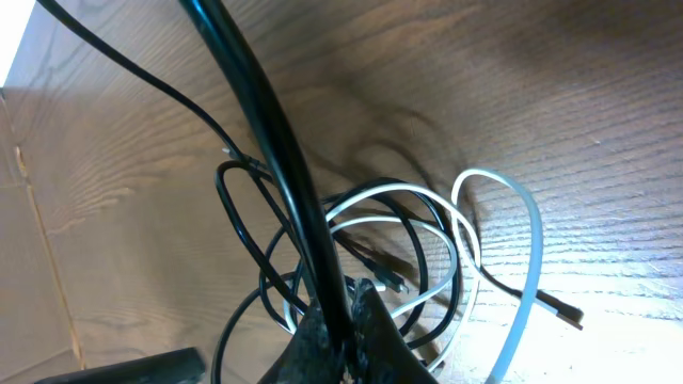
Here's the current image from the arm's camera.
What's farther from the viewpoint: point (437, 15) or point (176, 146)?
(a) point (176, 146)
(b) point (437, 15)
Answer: (a)
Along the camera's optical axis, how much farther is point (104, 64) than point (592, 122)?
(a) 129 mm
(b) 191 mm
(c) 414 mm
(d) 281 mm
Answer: (d)
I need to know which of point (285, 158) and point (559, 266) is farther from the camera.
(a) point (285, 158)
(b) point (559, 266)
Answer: (b)
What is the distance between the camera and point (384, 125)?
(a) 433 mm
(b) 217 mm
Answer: (b)
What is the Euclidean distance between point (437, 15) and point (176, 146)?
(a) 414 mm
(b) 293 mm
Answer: (b)
